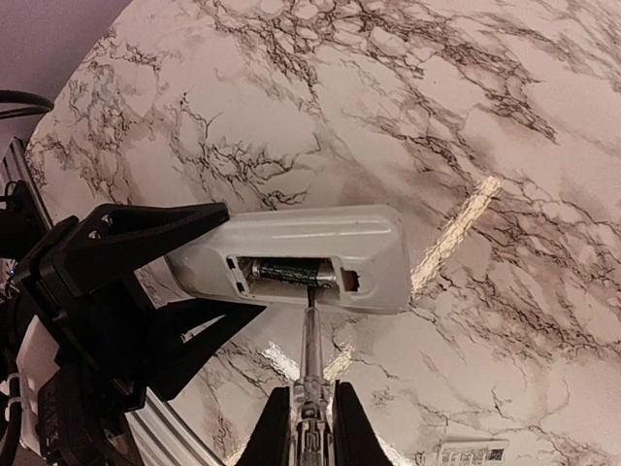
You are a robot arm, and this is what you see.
Input: Report the depth value at the spot at pixel (314, 69). Report lengths in m.
Output: Approximately 0.267 meters.
Input: Out of the spot at pixel (415, 305) and the spot at pixel (66, 383), which one is the farther away?
Output: The spot at pixel (415, 305).
Input: Calculate the distance from the spot at pixel (67, 151) to the spot at pixel (415, 305). Report lengths in m.
Output: Approximately 0.431 meters.
Input: What's the depth of the spot at pixel (194, 453) in this frame? Report lengths in m.
Output: Approximately 0.245 meters.
Input: How far is the spot at pixel (314, 69) located from the spot at pixel (501, 174)? Report lengths in m.
Output: Approximately 0.175 meters.
